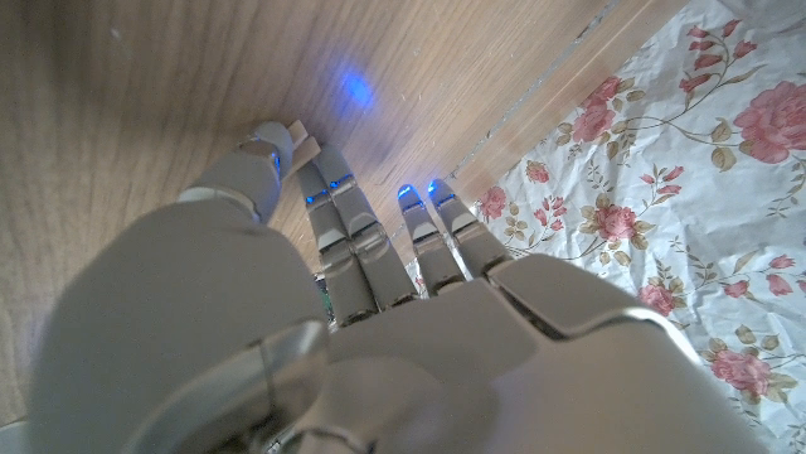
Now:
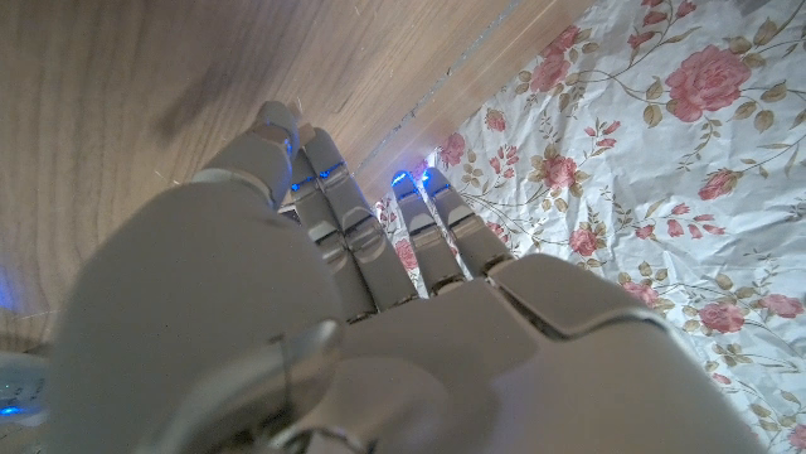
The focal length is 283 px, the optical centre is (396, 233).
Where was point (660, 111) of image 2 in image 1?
[732, 153]
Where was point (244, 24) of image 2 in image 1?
[302, 123]
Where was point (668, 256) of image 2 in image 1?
[775, 319]
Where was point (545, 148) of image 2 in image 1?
[597, 197]
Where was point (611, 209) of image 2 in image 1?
[686, 263]
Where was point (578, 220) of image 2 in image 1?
[646, 275]
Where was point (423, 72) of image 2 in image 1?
[464, 138]
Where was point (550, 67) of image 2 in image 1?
[593, 117]
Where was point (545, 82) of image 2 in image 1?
[589, 132]
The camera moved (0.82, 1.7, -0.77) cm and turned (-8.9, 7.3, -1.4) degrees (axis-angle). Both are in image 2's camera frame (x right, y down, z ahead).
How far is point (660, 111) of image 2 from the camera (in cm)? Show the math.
Match in image 1: (732, 153)
Lens distortion: small, but non-square pixels can throw off triangulation
Depth ~ 41.3 cm
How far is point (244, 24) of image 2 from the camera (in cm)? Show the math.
Match in image 1: (302, 123)
Lens distortion: small, but non-square pixels can throw off triangulation
Depth ~ 13.0 cm
